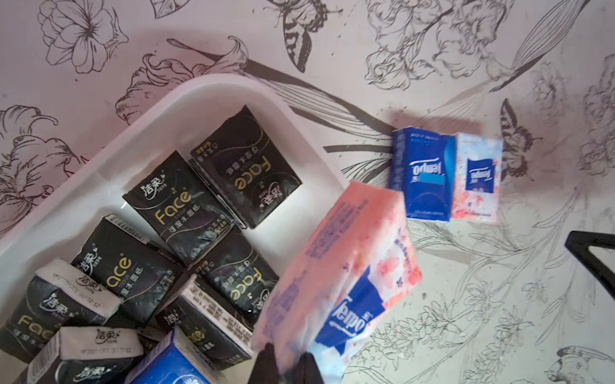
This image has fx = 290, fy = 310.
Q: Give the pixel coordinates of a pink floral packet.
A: column 344, row 272
